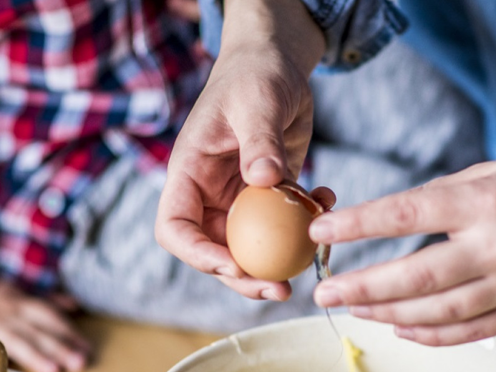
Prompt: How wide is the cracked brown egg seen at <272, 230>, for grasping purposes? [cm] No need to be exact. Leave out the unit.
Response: 4

